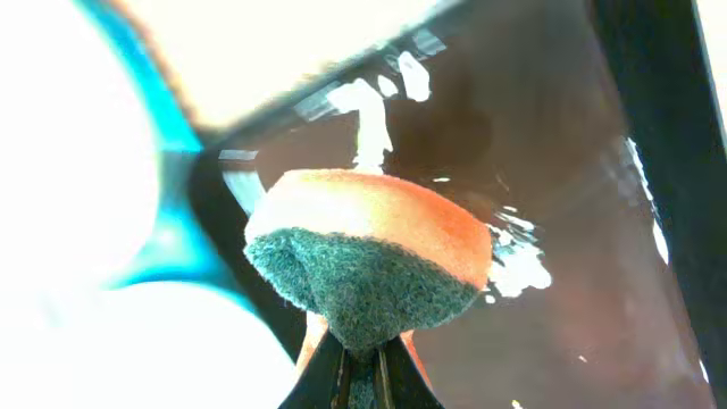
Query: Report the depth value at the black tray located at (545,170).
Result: Roughly 0.165 m.
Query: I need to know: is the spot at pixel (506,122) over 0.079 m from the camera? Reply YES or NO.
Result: YES.
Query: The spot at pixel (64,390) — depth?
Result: Roughly 0.292 m.
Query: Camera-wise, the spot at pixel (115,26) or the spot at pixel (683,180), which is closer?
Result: The spot at pixel (683,180).
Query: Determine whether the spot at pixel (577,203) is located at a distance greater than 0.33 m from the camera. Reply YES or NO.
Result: NO.
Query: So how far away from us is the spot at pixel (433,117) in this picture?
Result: Roughly 0.166 m.
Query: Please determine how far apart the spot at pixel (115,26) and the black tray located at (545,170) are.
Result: Roughly 0.214 m.
